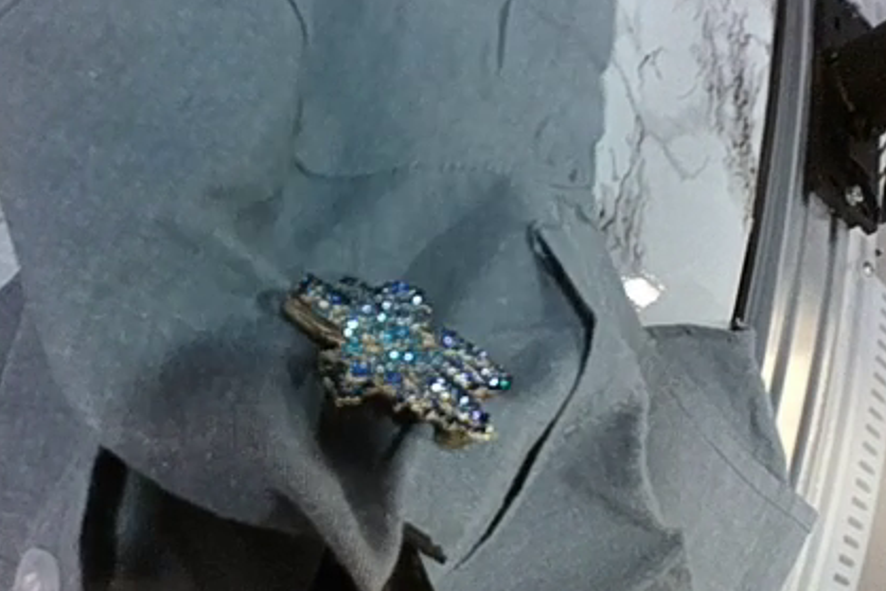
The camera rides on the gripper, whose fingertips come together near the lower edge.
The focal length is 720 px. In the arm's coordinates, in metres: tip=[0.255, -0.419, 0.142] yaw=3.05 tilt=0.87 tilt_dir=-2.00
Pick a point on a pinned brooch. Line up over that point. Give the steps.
Pinned brooch: pixel (386, 352)
Spot straight below the gripper: (222, 506)
Offset right in the picture ≈ 0.004 m
Offset up in the picture ≈ 0.032 m
Picture right, in the arm's axes = (cos(yaw), sin(yaw)) = (cos(3.05), sin(3.05)) = (-0.996, 0.091)
Picture up, in the arm's axes = (-sin(yaw), cos(yaw)) = (-0.091, -0.996)
Move = offset right × picture right + offset up × picture up = 0.004 × (-0.996, 0.091) + 0.032 × (-0.091, -0.996) = (-0.007, -0.032) m
Goal = tip + move = (0.255, -0.419) + (-0.007, -0.032) = (0.248, -0.451) m
Length of the move = √((-0.007)² + (-0.032)²) = 0.033 m
Lined up to begin with (within 0.02 m)? 0.033 ≥ 0.02, so no
